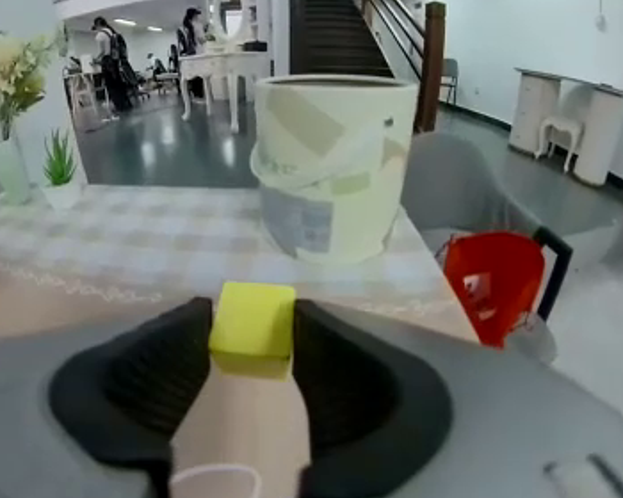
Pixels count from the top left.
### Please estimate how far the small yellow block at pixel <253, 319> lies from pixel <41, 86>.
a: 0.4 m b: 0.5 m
b

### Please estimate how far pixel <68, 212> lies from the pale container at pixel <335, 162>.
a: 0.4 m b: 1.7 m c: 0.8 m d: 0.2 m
a

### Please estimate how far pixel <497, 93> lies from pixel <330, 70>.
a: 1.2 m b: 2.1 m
b

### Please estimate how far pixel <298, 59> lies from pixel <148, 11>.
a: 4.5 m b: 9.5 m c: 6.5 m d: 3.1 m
a

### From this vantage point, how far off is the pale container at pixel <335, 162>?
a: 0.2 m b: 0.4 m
a

